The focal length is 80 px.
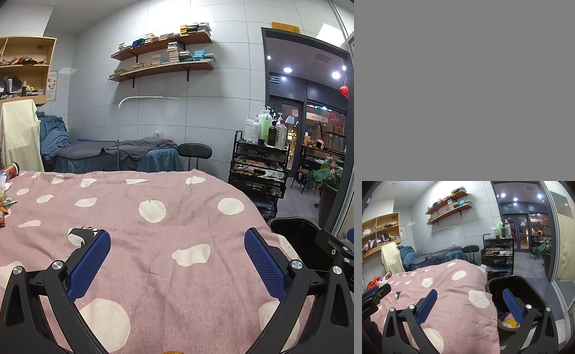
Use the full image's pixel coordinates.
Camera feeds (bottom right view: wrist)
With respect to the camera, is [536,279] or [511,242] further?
[536,279]

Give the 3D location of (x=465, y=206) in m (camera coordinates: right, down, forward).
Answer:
(-0.071, -1.064, 1.152)

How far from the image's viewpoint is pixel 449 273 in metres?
0.409

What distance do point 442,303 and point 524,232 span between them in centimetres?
462.4

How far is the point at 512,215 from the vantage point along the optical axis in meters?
3.217

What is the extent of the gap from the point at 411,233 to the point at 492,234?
122.28 inches

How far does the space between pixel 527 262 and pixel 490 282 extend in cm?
280.0

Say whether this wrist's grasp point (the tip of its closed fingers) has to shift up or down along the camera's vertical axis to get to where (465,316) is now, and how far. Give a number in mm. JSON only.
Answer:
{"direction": "down", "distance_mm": 79}

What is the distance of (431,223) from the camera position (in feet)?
5.499

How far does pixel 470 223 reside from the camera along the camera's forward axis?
1378 mm

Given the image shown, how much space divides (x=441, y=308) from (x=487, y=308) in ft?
0.411

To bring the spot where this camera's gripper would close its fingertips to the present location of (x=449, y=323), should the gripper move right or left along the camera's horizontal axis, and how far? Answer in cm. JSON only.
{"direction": "left", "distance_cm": 4.6}

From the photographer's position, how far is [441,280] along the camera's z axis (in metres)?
0.395

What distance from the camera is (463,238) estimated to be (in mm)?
1564

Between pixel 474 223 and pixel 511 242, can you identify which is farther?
pixel 474 223

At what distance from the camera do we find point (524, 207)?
103.83 inches

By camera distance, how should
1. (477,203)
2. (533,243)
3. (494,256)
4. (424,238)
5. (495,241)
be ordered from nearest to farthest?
1. (494,256)
2. (495,241)
3. (477,203)
4. (424,238)
5. (533,243)

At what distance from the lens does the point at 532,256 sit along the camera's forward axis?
2.893 m

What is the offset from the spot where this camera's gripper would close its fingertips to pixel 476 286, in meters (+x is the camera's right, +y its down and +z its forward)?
(0.022, 0.035, 0.173)

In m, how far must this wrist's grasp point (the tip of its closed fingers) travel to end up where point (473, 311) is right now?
0.095

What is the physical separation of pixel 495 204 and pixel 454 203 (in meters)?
0.732

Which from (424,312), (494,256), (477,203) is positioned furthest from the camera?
(477,203)

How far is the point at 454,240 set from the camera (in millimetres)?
1672

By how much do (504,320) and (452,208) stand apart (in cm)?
172.3

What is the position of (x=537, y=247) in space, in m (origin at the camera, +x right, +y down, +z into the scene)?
(1.674, -0.493, 1.474)

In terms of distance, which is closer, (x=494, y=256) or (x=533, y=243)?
(x=494, y=256)

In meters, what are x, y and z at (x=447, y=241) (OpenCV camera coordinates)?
(-0.514, -0.597, 1.770)
